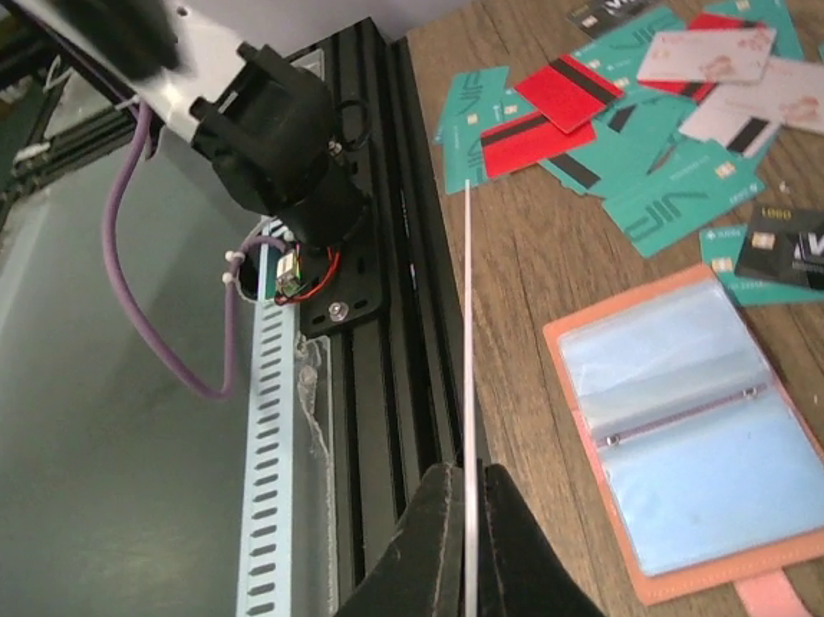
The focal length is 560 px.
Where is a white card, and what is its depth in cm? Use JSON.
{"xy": [681, 55], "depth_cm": 42.2}
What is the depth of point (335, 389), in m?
0.39
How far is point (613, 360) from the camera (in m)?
0.31
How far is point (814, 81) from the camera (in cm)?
36.7
